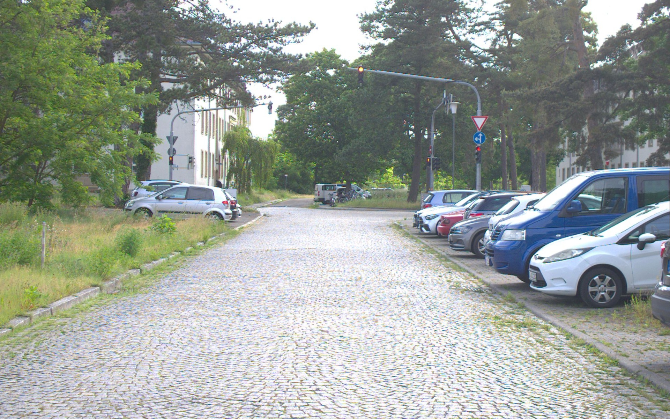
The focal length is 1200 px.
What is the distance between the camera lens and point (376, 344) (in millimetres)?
11848

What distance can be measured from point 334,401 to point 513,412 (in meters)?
1.30

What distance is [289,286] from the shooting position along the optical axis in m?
18.9

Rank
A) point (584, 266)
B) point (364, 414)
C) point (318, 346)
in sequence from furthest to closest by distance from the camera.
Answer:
point (584, 266)
point (318, 346)
point (364, 414)

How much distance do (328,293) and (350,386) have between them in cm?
835

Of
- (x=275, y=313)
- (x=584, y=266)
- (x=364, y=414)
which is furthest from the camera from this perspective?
(x=584, y=266)

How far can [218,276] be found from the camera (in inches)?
830

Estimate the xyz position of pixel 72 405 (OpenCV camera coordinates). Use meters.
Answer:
(-1.88, 1.44, 8.63)

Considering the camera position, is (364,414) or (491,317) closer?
(364,414)

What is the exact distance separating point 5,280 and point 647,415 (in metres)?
10.3

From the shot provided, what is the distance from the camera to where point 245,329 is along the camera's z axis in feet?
42.8

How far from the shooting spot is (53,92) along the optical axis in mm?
43668

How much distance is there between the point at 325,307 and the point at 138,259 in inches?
234

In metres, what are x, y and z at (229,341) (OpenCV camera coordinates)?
(-1.03, 1.36, 11.99)

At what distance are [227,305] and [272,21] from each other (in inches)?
1875

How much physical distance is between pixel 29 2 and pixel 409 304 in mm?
27611

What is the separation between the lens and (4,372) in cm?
1028

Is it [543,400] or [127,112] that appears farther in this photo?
[127,112]

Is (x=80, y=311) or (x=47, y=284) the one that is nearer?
(x=80, y=311)

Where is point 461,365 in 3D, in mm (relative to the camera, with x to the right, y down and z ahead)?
(1151, 1417, 10668)

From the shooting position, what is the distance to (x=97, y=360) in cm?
1075

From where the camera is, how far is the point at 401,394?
8.98 meters

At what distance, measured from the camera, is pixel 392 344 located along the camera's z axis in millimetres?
11854
